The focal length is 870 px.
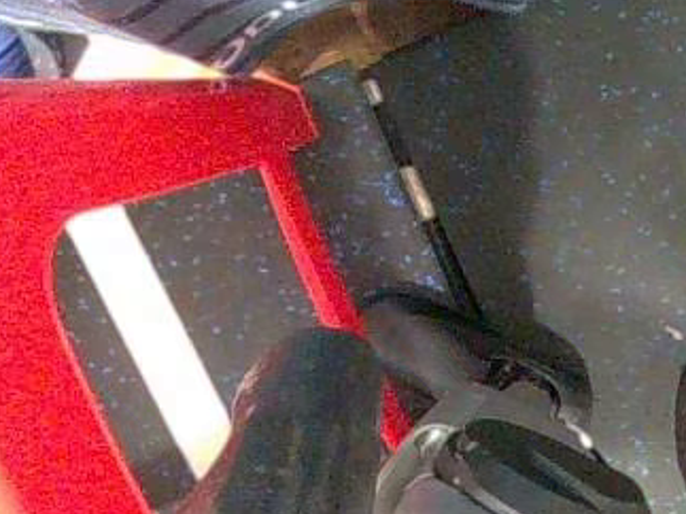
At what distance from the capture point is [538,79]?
0.648 meters

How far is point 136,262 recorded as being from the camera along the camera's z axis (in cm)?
70.7

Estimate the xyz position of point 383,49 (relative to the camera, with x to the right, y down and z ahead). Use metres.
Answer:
(0.031, -0.158, 0.671)

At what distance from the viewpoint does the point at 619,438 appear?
0.671 metres

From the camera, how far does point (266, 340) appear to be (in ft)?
2.289

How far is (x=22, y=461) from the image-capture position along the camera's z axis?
0.871 ft

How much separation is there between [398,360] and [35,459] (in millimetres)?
429

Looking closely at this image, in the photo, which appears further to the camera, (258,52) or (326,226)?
(326,226)

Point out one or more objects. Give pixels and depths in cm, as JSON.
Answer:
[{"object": "dark speckled floor", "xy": [616, 164], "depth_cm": 64.6}]

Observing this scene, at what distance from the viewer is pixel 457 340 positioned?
656 mm

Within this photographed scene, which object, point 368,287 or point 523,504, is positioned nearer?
point 523,504

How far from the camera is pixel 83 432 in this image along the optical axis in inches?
11.47

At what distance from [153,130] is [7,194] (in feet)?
0.385

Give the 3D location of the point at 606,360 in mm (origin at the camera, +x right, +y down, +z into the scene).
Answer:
(209, 83, 667)

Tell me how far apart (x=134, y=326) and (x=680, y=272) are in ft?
1.424

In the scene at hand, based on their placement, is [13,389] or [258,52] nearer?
[13,389]

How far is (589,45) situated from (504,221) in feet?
0.485

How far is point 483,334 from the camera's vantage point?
0.660m
